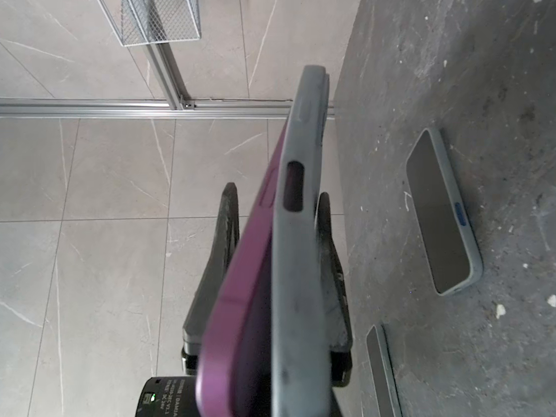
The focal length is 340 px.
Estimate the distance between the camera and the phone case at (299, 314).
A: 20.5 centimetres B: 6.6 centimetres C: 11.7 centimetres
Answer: B
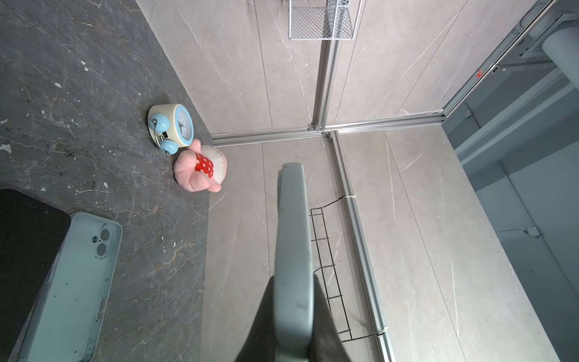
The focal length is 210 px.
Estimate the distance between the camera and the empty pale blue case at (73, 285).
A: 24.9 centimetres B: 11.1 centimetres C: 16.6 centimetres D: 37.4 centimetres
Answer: A
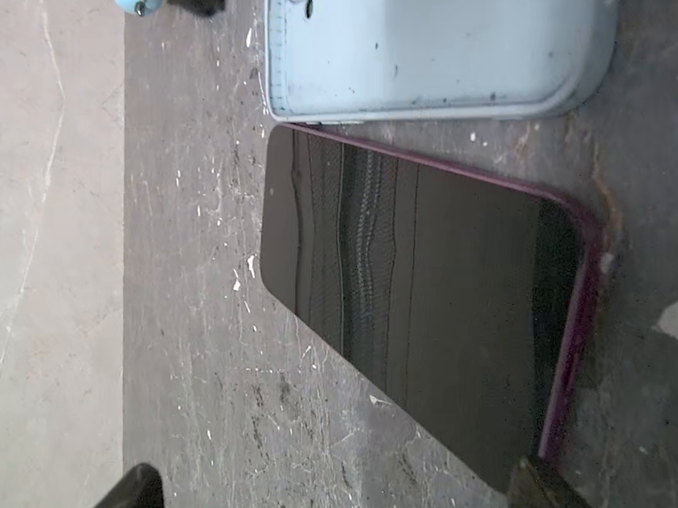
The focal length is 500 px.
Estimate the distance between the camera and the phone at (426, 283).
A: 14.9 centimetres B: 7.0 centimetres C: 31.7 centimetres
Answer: A
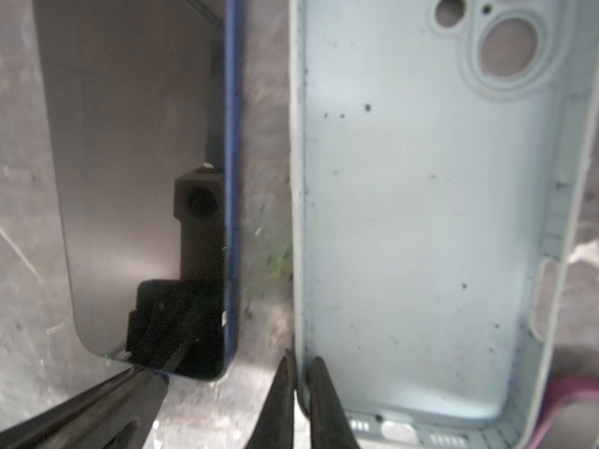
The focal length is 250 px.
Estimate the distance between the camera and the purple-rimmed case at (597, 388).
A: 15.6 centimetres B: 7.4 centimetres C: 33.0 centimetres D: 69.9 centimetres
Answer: B
